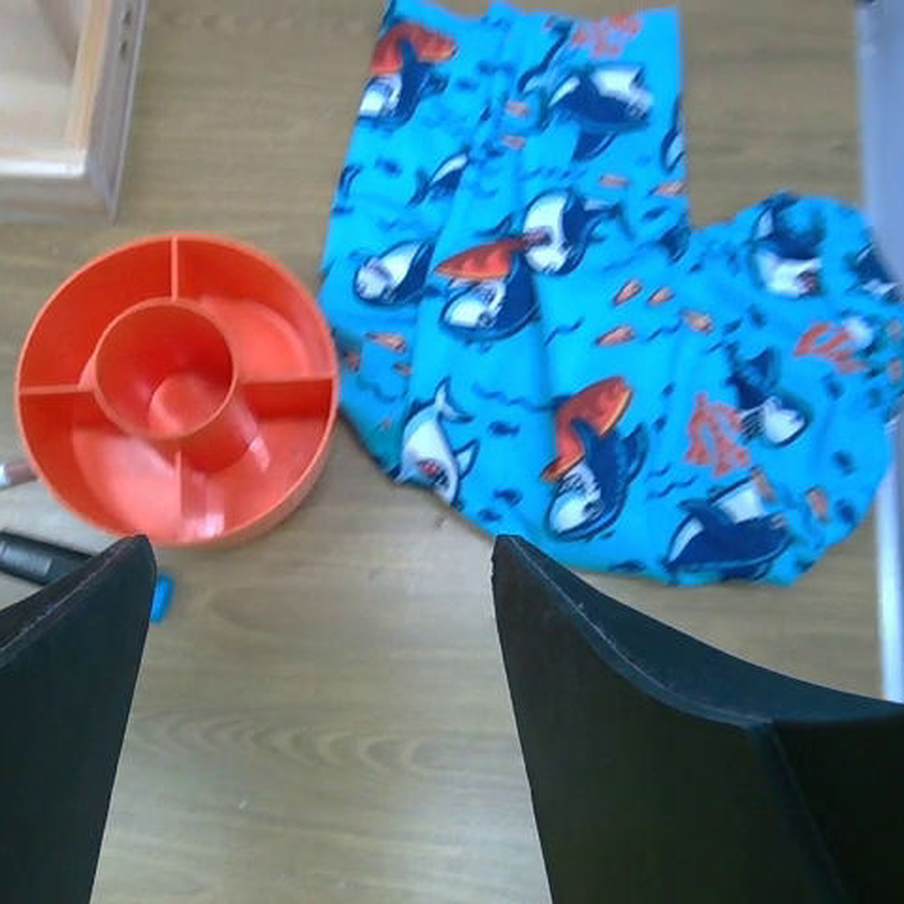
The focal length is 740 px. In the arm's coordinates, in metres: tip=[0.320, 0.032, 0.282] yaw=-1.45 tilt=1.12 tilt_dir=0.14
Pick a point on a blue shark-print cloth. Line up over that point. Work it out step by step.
Blue shark-print cloth: at (639, 394)
Going straight down, the gripper lands at: (357, 612)
Error right in the picture ≈ 0.149 m
Error up in the picture ≈ 0.107 m
Picture right, in the arm's axes = (cos(yaw), sin(yaw)) = (cos(-1.45), sin(-1.45)) = (0.121, -0.993)
Picture up, in the arm's axes = (-sin(yaw), cos(yaw)) = (0.993, 0.121)
Move = error right · picture right + error up · picture up = 0.149 · (0.121, -0.993) + 0.107 · (0.993, 0.121) = (0.124, -0.135) m
Goal = tip + move = (0.320, 0.032) + (0.124, -0.135) = (0.444, -0.103) m
Distance to move = √(0.124² + (-0.135)²) = 0.183 m
Lined up before the move (within 0.02 m)? 0.183 ≥ 0.02, so no
